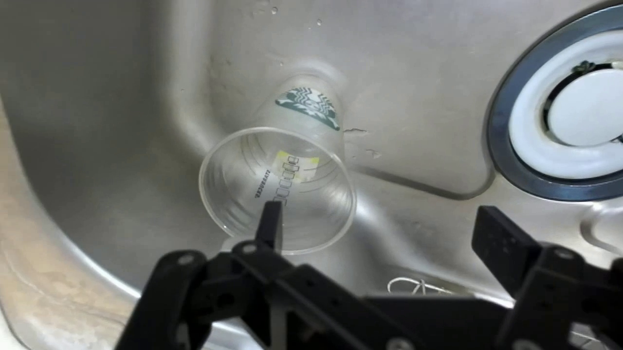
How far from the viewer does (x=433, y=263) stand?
422 mm

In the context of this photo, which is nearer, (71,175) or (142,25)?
(71,175)

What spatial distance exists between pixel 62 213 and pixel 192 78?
0.155 meters

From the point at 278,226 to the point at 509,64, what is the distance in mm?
262

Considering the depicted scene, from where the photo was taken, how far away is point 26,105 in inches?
7.64

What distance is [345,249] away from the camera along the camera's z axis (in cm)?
38.5

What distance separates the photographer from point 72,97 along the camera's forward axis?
22.6cm

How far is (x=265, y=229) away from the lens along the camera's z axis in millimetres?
131

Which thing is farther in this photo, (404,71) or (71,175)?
(404,71)

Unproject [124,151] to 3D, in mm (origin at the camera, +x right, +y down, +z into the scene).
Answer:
(-149, -20, 283)

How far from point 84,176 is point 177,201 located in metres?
0.080

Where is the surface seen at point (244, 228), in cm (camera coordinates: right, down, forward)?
(-4.8, 3.6, 24.9)

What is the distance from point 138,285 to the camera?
26.0cm

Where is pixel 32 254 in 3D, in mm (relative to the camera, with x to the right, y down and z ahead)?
(-187, 52, 237)

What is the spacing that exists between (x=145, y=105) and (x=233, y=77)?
0.258 ft

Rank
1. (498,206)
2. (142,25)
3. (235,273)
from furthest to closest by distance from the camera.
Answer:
(498,206) > (142,25) > (235,273)

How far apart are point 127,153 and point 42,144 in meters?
0.073

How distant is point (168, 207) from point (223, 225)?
0.089m

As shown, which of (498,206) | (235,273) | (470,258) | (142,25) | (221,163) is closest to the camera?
(235,273)

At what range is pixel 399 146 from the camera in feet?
1.140

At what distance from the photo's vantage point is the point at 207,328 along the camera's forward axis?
11.1 centimetres

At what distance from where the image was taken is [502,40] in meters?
0.284

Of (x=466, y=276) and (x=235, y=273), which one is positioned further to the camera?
(x=466, y=276)
